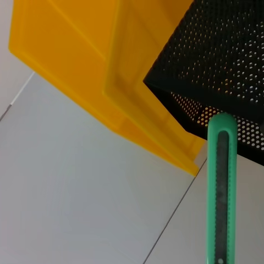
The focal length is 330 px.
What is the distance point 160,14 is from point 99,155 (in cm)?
29.0

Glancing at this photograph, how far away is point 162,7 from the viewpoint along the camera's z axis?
25.2 cm

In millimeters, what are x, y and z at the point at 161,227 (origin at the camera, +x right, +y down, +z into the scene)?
(36, 118, 415)

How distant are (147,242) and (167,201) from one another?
0.056m

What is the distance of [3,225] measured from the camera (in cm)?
53.7

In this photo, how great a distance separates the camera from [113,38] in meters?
0.220

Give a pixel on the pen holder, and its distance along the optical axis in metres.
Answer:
(241, 66), 0.161 metres

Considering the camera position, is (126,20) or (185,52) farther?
(126,20)

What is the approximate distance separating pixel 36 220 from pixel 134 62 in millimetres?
353

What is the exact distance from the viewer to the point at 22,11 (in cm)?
30.7

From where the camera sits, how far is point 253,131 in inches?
8.46

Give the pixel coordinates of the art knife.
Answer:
(220, 192)

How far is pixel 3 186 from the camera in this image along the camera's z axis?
0.574 metres

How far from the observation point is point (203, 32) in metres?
0.181

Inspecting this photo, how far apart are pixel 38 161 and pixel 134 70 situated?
14.21 inches

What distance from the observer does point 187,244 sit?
391mm

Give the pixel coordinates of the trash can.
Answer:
[103, 72]

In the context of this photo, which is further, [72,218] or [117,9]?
[72,218]

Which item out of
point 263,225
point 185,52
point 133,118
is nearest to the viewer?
point 185,52

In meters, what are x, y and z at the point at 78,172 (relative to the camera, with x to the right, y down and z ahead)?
(-0.081, 0.062, 0.511)
